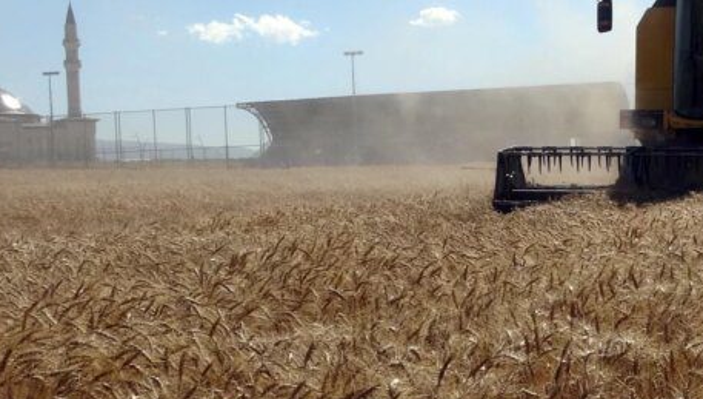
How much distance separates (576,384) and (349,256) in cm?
283

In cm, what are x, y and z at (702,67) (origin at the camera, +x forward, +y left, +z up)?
(1059, -377, 142)

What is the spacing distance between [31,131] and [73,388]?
76.0 meters

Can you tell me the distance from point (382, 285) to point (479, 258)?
902 millimetres

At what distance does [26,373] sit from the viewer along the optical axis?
307 cm

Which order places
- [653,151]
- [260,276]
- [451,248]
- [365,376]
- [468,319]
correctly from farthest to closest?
[653,151] > [451,248] > [260,276] > [468,319] > [365,376]

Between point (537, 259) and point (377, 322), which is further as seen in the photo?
point (537, 259)

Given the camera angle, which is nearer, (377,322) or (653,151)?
(377,322)

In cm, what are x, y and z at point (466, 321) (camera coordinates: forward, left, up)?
(383, -44, -46)

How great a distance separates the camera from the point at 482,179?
949 inches

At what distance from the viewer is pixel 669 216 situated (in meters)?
7.16

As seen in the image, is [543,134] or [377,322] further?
[543,134]

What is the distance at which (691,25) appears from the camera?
10592 mm

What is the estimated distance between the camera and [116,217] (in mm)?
13700

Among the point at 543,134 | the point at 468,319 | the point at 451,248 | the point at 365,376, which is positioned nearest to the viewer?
the point at 365,376

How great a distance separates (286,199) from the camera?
17450 mm

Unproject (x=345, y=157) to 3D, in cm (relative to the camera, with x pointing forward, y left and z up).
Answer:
(5420, 31, 223)

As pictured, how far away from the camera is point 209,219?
10838 mm

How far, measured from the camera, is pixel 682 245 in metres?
5.49

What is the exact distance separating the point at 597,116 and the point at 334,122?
1692cm

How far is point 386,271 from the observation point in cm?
511

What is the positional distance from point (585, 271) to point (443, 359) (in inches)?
67.9

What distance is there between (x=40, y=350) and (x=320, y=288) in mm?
1595
